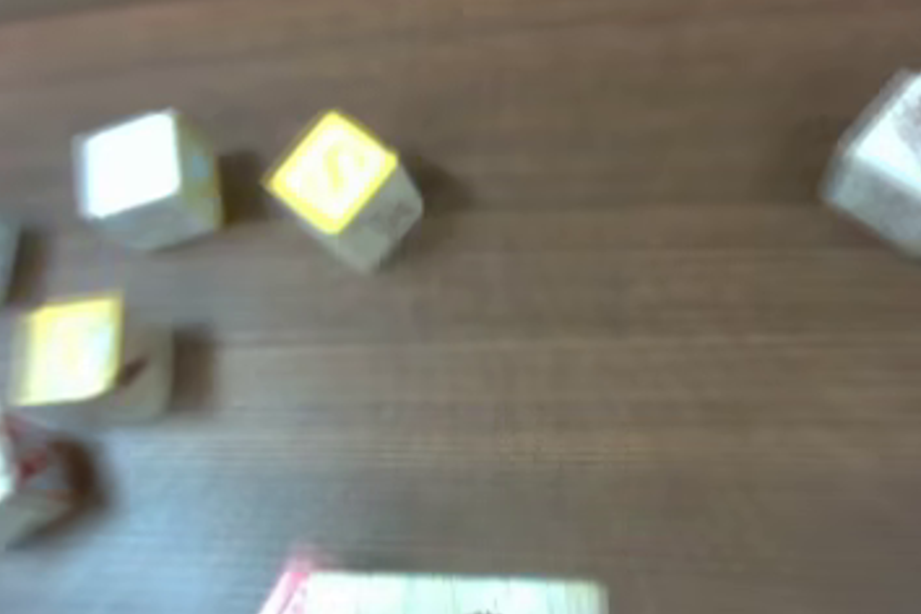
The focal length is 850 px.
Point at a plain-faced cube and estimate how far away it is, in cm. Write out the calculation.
Pixel: (146, 178)
Opposite edges: (132, 120), (163, 247)
Span in pixels = sqrt((163 - 132)^2 + (247 - 120)^2) = 131 px
Real span: about 4.1 cm
Depth = focal length * real span / span in pixels = 850 * 4.1 / 131 = 26.6 cm
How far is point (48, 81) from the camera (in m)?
0.33
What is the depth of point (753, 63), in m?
0.26
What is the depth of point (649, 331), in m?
0.25
